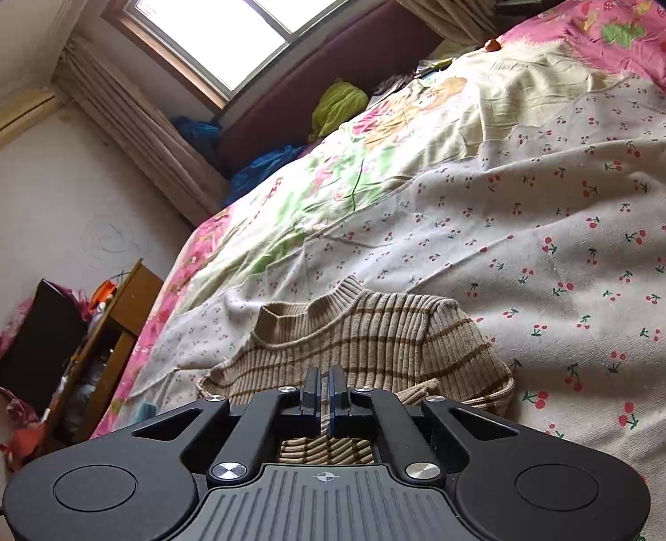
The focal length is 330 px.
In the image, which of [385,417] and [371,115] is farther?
[371,115]

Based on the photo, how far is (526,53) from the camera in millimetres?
445

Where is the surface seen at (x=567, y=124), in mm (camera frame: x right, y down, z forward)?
(270, -174, 282)

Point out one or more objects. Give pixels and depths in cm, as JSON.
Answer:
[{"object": "wooden cabinet", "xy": [114, 334], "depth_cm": 129.6}, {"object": "sweater", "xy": [371, 330], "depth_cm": 28.7}]

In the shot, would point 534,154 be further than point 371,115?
No

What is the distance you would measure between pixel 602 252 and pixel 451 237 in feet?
0.527

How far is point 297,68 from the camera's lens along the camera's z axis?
1.736 m

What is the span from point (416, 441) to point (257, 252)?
639 millimetres

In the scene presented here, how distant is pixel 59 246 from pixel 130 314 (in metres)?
0.856

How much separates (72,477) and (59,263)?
2.194 metres

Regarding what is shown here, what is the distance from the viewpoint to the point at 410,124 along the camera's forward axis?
0.594 meters

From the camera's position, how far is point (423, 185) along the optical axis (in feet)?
1.287

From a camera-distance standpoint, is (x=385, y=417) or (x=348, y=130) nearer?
(x=385, y=417)

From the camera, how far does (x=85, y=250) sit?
169.5 centimetres

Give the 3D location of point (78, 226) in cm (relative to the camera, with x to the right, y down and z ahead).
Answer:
(-166.8, -32.2, 168.9)

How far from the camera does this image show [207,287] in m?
0.697

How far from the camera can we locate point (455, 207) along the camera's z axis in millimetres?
344

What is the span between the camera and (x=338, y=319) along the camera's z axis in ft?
1.054
